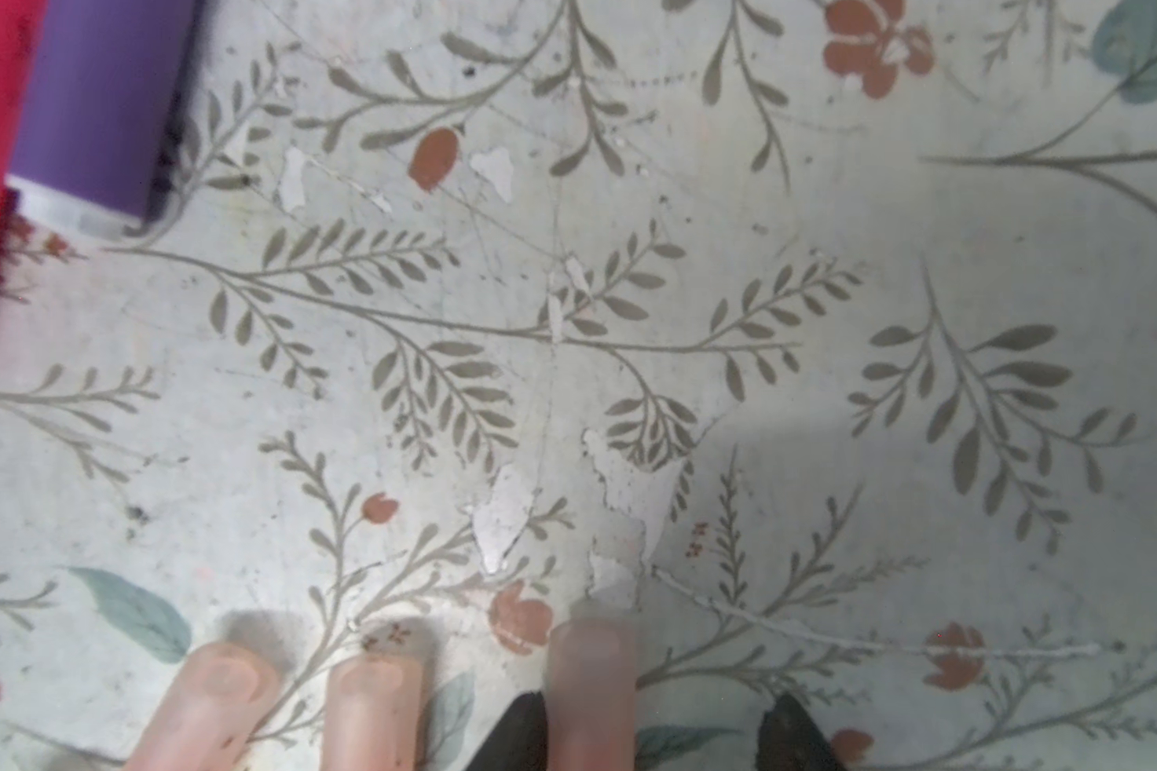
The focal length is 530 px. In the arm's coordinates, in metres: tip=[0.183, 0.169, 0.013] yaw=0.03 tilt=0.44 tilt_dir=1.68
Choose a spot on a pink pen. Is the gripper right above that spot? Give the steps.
Pink pen: at (592, 646)
Spot straight below the gripper: (651, 710)
Gap right in the picture ≈ -0.011 m
Gap up in the picture ≈ 0.014 m
Picture right, in the arm's axes = (cos(yaw), sin(yaw)) = (cos(0.03), sin(0.03)) = (1.000, 0.030)
Picture up, in the arm's axes = (-sin(yaw), cos(yaw)) = (-0.030, 1.000)
Move = gap right · picture right + gap up · picture up = -0.011 · (1.000, 0.030) + 0.014 · (-0.030, 1.000) = (-0.011, 0.014) m
Goal = tip + move = (0.183, 0.169) + (-0.011, 0.014) = (0.172, 0.183) m
Length of the move = √((-0.011)² + 0.014²) = 0.018 m
Lined up (within 0.02 m)? 0.018 < 0.02, so yes
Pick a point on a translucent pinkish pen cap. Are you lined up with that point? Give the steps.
Translucent pinkish pen cap: at (225, 685)
Spot straight below the gripper: (651, 710)
Gap right in the picture ≈ -0.075 m
Gap up in the picture ≈ 0.008 m
Picture right, in the arm's axes = (cos(yaw), sin(yaw)) = (cos(0.03), sin(0.03)) = (1.000, 0.030)
Picture up, in the arm's axes = (-sin(yaw), cos(yaw)) = (-0.030, 1.000)
Move = gap right · picture right + gap up · picture up = -0.075 · (1.000, 0.030) + 0.008 · (-0.030, 1.000) = (-0.075, 0.006) m
Goal = tip + move = (0.183, 0.169) + (-0.075, 0.006) = (0.108, 0.175) m
Length of the move = √((-0.075)² + 0.006²) = 0.075 m
Lined up (within 0.02 m)? 0.075 ≥ 0.02, so no
